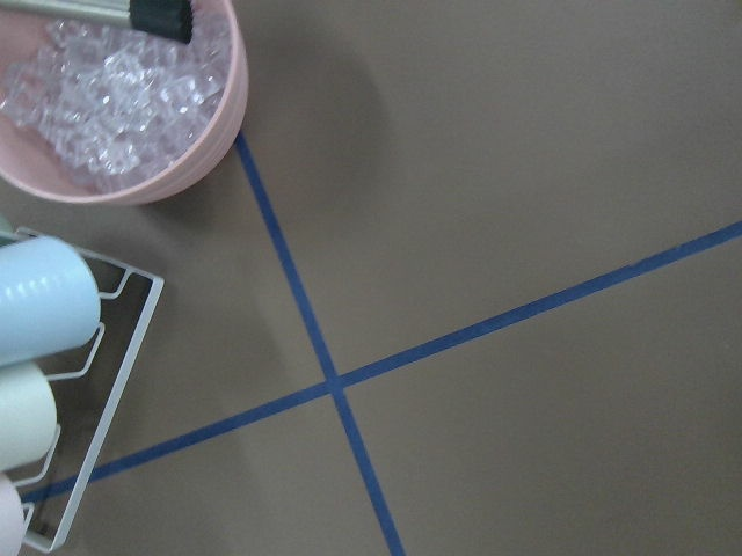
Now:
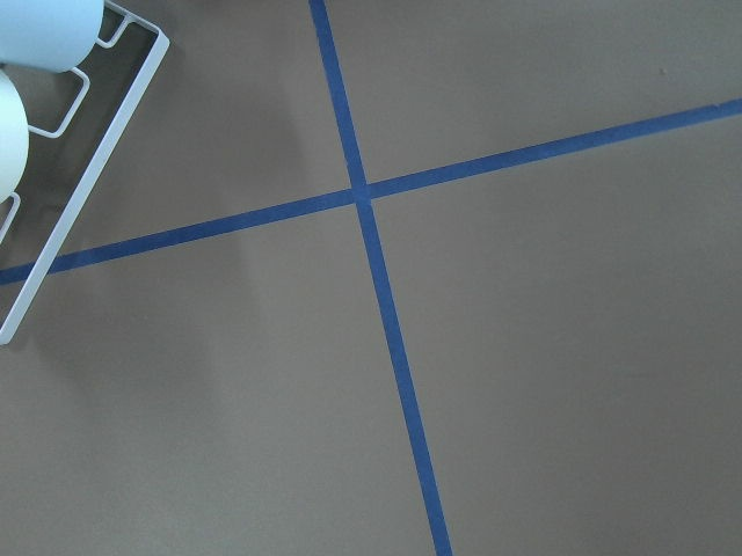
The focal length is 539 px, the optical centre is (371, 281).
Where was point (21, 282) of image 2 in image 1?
[69, 491]
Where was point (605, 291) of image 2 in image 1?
[559, 444]
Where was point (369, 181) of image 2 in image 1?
[339, 373]
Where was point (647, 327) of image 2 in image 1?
[602, 473]
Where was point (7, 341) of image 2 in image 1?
[62, 542]
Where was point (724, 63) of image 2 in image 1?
[631, 227]
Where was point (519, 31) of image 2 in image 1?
[447, 228]
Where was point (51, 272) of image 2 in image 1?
[91, 481]
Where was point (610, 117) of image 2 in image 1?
[537, 290]
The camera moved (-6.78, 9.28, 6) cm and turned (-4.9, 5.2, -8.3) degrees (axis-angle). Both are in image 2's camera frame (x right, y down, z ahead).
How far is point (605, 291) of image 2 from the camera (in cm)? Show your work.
In image 1: (559, 444)
Lens distortion: small
Without the rotation = (559, 444) rotated by (4.9, -5.2, 8.3) degrees = (481, 412)
Parallax in x = 481 - 605 = -124 px
Pixels from centre = 481 - 371 = 110 px
Depth = (focal length × move right - pixels from centre × move ahead) / parallax = (539 × (-6.78) - 110 × 6) / (-124) = (-3654.42 - 660) / (-124) = -4314.42 / (-124) = 34.8 cm
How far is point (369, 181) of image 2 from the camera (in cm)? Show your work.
In image 1: (339, 373)
Lens distortion: small
Without the rotation = (339, 373) rotated by (4.9, -5.2, 8.3) degrees = (281, 318)
Parallax in y = 318 - 181 = 137 px
Pixels from centre = 318 - 281 = 37 px
Depth = (focal length × move down - pixels from centre × move ahead) / parallax = (539 × 9.28 - 37 × 6) / 137 = (5001.92 - 222) / 137 = 4779.92 / 137 = 34.9 cm
